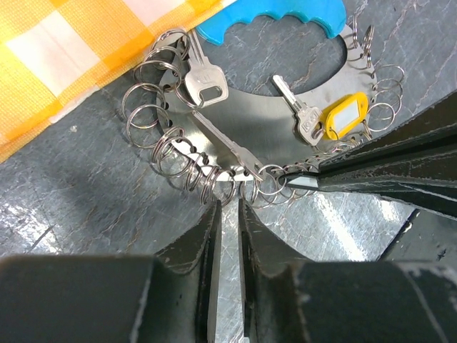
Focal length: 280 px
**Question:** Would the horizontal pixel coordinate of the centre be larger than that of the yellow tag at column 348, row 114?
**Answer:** no

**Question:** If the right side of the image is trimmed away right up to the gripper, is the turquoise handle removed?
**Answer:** yes

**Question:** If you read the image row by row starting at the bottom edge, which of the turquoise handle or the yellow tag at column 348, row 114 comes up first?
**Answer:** the yellow tag

